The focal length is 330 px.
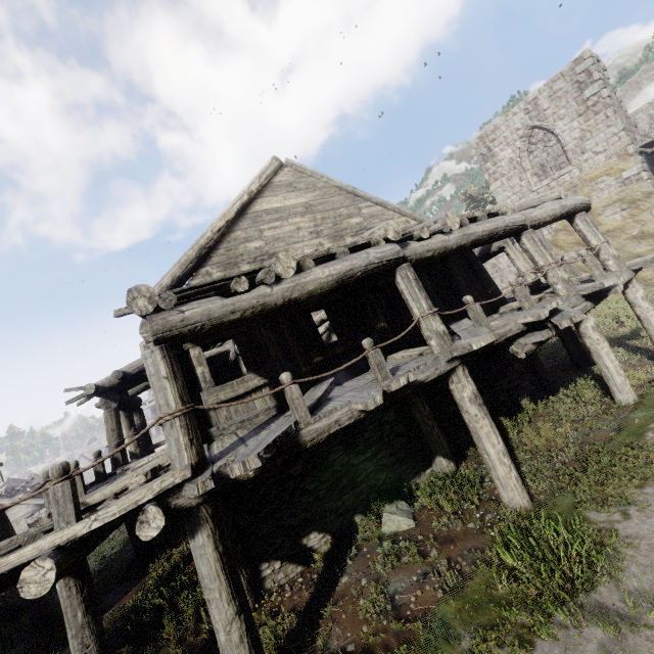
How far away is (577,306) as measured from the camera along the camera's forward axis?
7.54m

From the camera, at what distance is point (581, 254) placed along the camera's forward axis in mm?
8414

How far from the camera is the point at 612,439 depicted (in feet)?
20.0

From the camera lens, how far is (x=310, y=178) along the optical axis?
356 inches

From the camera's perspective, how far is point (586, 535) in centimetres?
388

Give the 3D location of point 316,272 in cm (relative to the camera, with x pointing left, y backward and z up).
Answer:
(19, -566, 95)

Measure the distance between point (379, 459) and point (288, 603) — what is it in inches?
120

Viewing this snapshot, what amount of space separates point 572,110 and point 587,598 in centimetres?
2042

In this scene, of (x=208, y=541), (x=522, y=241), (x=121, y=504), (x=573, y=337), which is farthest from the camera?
(x=573, y=337)

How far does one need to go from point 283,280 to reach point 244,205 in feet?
12.3

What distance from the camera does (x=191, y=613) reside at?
589 centimetres

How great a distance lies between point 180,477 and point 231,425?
254 centimetres

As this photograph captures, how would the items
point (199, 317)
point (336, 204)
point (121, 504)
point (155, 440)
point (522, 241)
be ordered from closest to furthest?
point (121, 504) → point (199, 317) → point (522, 241) → point (336, 204) → point (155, 440)

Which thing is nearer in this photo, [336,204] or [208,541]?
[208,541]

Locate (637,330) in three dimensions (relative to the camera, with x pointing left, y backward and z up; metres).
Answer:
(-10.76, -11.34, -0.12)

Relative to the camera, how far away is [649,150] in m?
16.0

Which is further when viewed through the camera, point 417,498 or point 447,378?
point 417,498

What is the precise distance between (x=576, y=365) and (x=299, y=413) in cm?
1055

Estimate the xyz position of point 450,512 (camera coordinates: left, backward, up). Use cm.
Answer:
(-232, -617, -350)

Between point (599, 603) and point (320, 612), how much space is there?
370 centimetres

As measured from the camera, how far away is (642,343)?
10.8 meters

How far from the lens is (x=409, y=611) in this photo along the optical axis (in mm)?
4441
